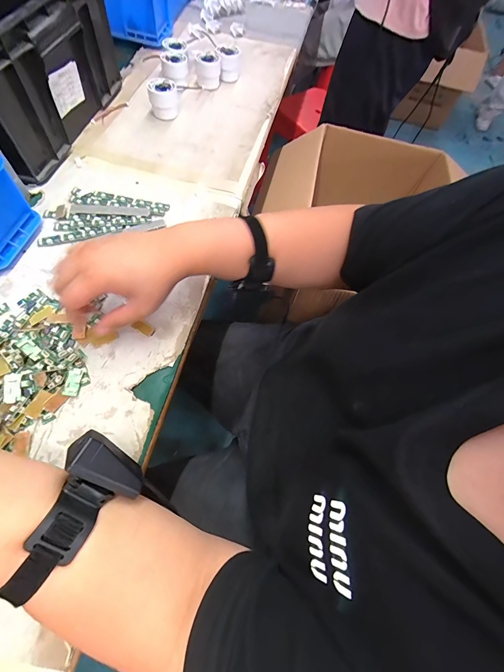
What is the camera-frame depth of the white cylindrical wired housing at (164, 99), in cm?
58.0
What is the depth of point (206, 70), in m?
0.630
